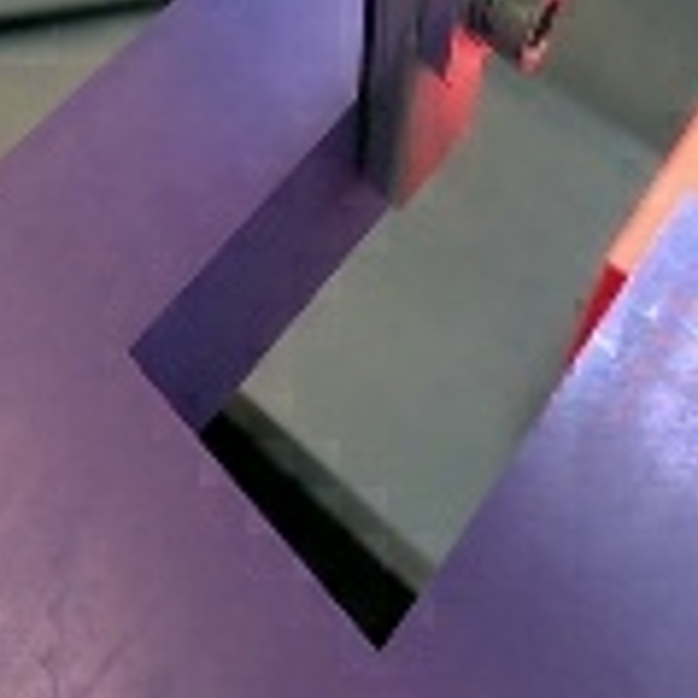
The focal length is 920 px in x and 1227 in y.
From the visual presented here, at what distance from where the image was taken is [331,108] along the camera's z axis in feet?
0.60

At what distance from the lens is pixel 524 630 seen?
145mm

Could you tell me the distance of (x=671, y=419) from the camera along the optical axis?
16.0cm

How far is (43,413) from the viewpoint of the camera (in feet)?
0.51

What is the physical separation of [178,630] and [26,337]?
50 mm

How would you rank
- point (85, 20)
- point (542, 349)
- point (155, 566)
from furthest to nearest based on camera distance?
1. point (85, 20)
2. point (542, 349)
3. point (155, 566)

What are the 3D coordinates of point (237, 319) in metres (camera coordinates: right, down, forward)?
(-0.023, -0.005, 0.187)

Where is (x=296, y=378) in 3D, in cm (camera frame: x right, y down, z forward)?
(-1.5, 0.6, 25.7)

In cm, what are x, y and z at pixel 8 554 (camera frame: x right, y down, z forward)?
(-5.4, 2.5, 14.4)

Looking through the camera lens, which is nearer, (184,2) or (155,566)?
(155,566)

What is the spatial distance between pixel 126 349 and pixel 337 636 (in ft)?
0.17

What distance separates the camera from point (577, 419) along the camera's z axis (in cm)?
15.9

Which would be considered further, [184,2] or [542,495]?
[184,2]

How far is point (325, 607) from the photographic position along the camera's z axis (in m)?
0.14

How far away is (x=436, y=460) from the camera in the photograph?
0.26 m

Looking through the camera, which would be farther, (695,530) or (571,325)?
(571,325)

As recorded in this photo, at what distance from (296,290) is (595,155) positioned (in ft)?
1.06

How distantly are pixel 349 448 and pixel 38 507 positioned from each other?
0.11 m

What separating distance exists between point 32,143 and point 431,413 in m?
0.13

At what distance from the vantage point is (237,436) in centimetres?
15.0

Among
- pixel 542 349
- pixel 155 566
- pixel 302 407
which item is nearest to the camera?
pixel 155 566

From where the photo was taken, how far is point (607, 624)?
0.477ft
